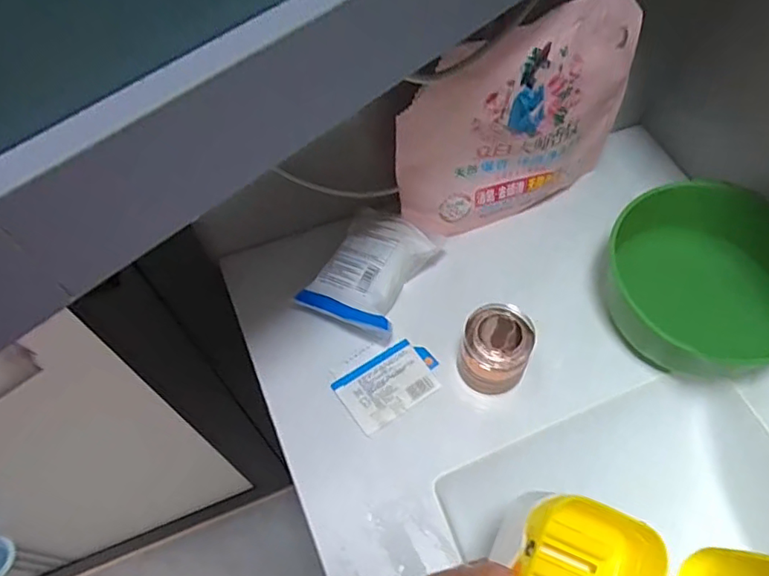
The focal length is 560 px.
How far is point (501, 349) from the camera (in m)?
0.472
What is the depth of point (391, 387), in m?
0.517
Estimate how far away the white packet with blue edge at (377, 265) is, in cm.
53.9
